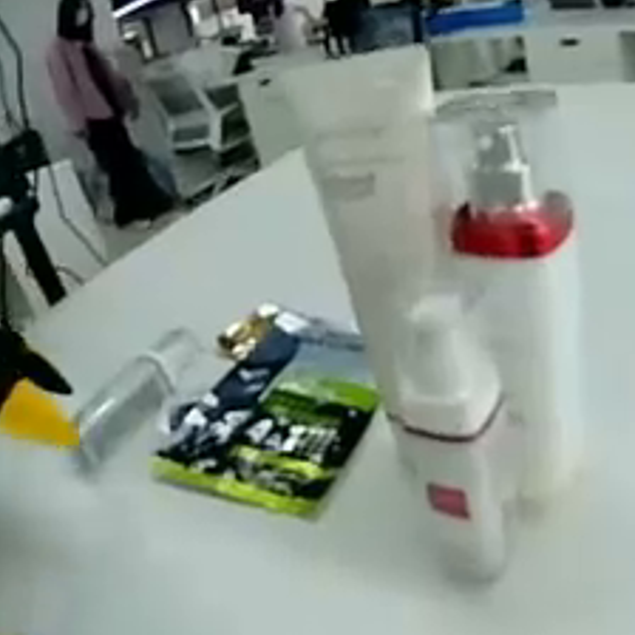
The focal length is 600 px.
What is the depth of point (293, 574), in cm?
24.8
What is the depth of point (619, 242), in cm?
42.2
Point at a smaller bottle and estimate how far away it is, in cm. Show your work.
Location: (446, 369)
Edges: (404, 440), (500, 434)
Size in pixels = √((500 - 404)² + (440 - 434)²) = 96 px
Real size ≈ 3.0 cm
Distance = focal length · real size / size in pixels = 600 · 3.0 / 96 = 18.8 cm
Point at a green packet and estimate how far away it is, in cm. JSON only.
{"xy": [270, 435], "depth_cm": 32.5}
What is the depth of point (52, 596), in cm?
26.3
